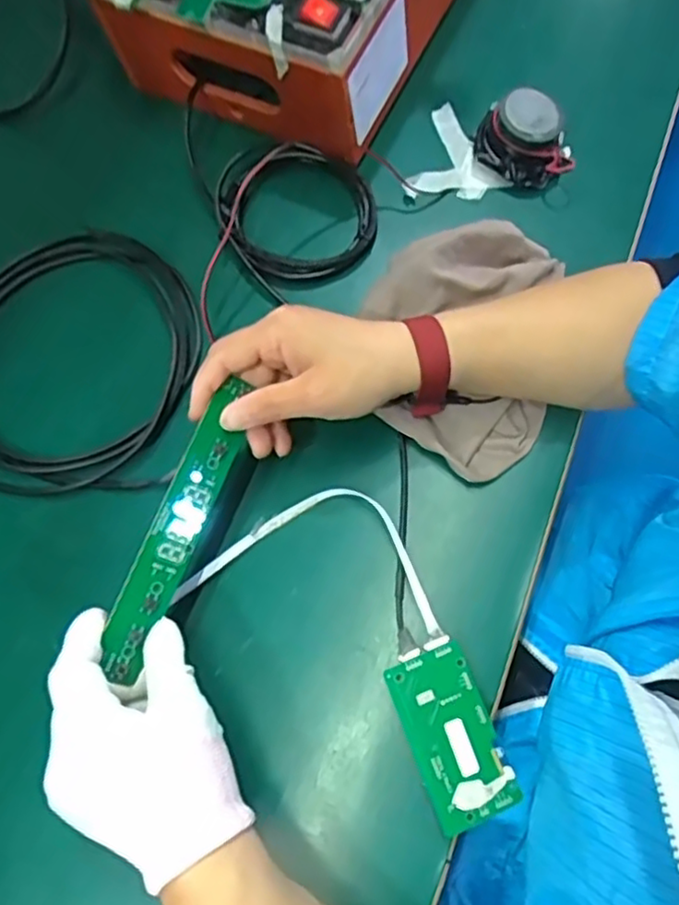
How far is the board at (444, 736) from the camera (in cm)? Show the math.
Endpoints: (414, 651), (485, 821)
Physical size ≈ 10.8 cm
Size in pixels = √((485 − 414)² + (821 − 651)²) = 184 px
Focal length ≈ 670 px
Distance = focal length × physical size / size in pixels = 670 × 10.8 / 184 = 39.3 cm
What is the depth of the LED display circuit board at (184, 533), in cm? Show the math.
Endpoints: (248, 386), (110, 684)
Physical size ≈ 18.4 cm
Size in pixels = √((248 − 110)² + (684 − 386)²) = 328 px
Distance = focal length × physical size / size in pixels = 670 × 18.4 / 328 = 37.6 cm
